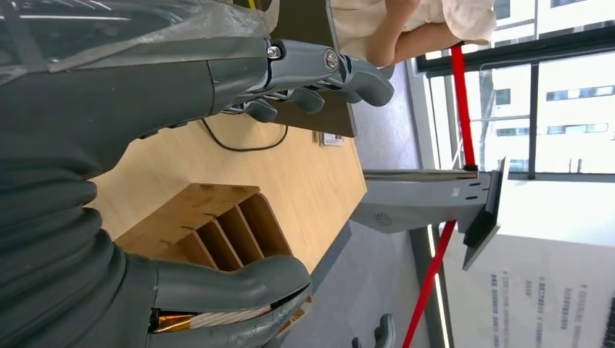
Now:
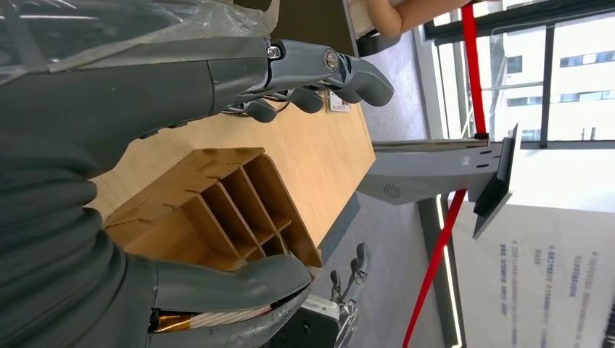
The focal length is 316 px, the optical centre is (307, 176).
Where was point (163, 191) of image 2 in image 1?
[159, 225]
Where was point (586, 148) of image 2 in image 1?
[573, 180]
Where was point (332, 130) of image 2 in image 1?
[325, 163]
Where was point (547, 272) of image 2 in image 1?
[538, 303]
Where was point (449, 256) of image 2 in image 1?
[440, 285]
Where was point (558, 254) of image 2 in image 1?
[548, 285]
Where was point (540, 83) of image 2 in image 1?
[527, 116]
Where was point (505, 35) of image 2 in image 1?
[493, 71]
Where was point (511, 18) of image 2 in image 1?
[499, 55]
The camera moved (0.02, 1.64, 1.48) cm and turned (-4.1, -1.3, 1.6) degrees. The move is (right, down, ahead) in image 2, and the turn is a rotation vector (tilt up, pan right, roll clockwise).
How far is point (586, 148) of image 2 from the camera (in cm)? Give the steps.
In image 1: (573, 180)
Lens distortion: small
Without the rotation = (573, 180) rotated by (4.1, 1.3, -1.6) degrees = (586, 150)
Shift in y = 150 − 148 = 2 px, too small to triangulate
Depth by eye ≈ 262.9 cm
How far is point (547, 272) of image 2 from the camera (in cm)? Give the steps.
In image 1: (538, 303)
Lens distortion: small
Without the rotation = (538, 303) rotated by (4.1, 1.3, -1.6) degrees = (546, 273)
Shift in x = 546 − 547 = -1 px, too small to triangulate
Depth by eye ≈ 247.7 cm
